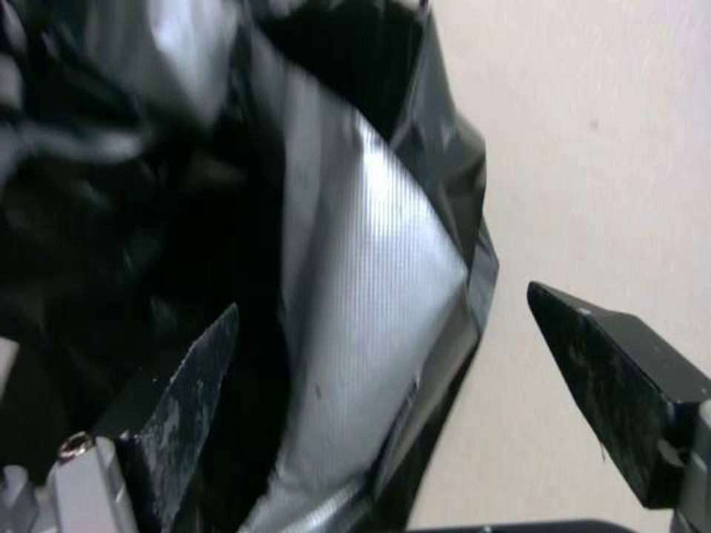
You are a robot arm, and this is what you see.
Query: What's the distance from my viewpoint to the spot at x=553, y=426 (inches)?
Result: 9.3 in
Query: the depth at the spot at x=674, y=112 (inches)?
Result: 9.1 in
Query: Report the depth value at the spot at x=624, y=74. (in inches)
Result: 9.5 in
